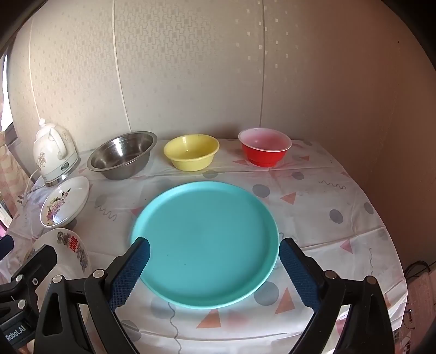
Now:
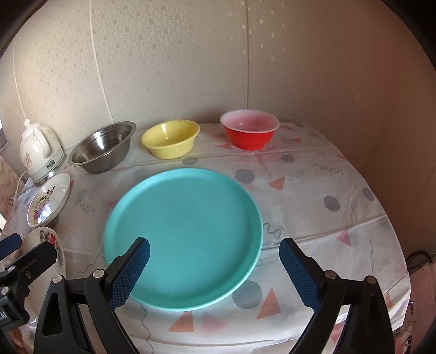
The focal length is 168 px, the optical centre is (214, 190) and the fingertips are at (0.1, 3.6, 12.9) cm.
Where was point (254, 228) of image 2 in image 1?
[271, 237]
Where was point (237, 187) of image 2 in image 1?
[254, 200]
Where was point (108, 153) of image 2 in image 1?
[131, 162]
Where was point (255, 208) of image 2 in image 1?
[272, 219]
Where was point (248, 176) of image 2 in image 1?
[264, 190]
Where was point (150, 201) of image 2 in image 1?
[175, 211]
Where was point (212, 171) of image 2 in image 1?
[231, 185]
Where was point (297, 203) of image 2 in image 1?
[306, 215]
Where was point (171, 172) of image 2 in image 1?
[193, 184]
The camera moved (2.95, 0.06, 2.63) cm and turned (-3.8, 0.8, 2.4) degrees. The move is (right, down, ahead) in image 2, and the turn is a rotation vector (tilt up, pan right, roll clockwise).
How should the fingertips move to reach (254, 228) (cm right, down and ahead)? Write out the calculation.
In image 1: (271, 237)
Lens distortion: too large to triangulate
Estimated depth ≈ 19.3 cm
Right of the camera ≈ 4.7 cm
Down from the camera ≈ 4.6 cm
Offset = (right, down, depth) − fingertips = (4.7, 4.6, 19.3) − (0.1, 3.6, 12.9) = (4.6, 1.0, 6.4) cm
Would the fingertips close on that exact spot? no
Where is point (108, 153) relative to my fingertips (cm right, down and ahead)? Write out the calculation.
In image 1: (131, 162)
Lens distortion: too large to triangulate
Estimated depth ≈ 25.3 cm
Right of the camera ≈ -19.2 cm
Down from the camera ≈ -6.6 cm
Offset = (right, down, depth) − fingertips = (-19.2, -6.6, 25.3) − (0.1, 3.6, 12.9) = (-19.3, -10.2, 12.4) cm
Would the fingertips close on that exact spot? no
